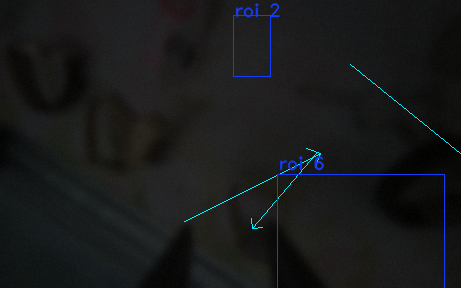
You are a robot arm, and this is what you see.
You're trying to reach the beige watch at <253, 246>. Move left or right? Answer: Right
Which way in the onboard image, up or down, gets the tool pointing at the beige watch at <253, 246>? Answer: Down
